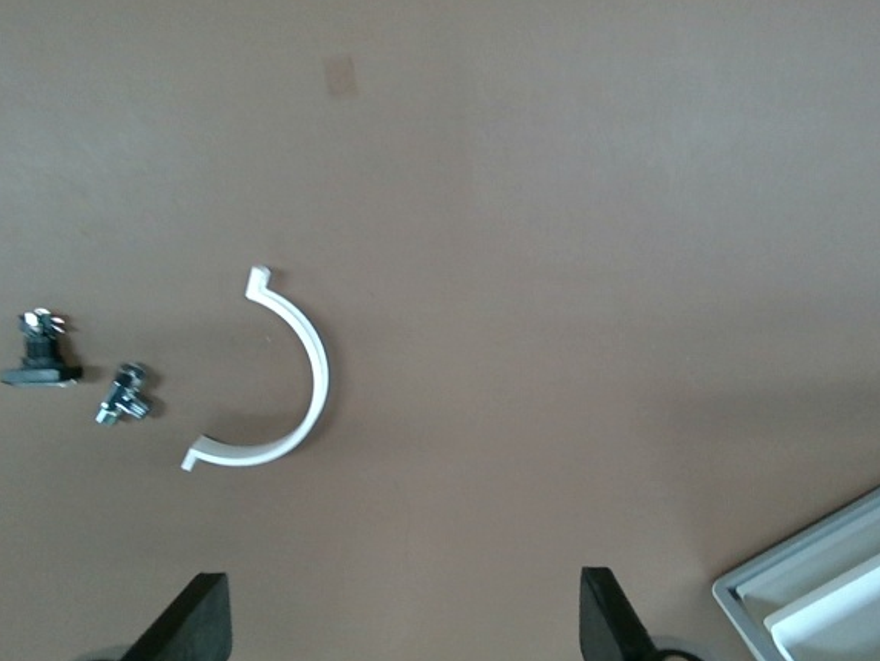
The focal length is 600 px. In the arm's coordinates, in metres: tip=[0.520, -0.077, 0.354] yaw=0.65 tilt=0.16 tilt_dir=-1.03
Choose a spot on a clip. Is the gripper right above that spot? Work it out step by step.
Clip: pixel (320, 378)
Going straight down, the gripper lands at: (440, 325)
Error right in the image ≈ -0.105 m
Error up in the image ≈ -0.042 m
Image right, in the arm's axes = (cos(yaw), sin(yaw)) = (cos(0.65), sin(0.65)) = (0.796, 0.605)
Image up, in the arm's axes = (-sin(yaw), cos(yaw)) = (-0.605, 0.796)
Move = error right × image right + error up × image up = -0.105 × (0.796, 0.605) + (-0.042) × (-0.605, 0.796) = (-0.058, -0.097) m
Goal = tip + move = (0.520, -0.077) + (-0.058, -0.097) = (0.462, -0.174) m
Length of the move = √((-0.058)² + (-0.097)²) = 0.113 m
Lined up (within 0.02 m)? 0.113 ≥ 0.02, so no
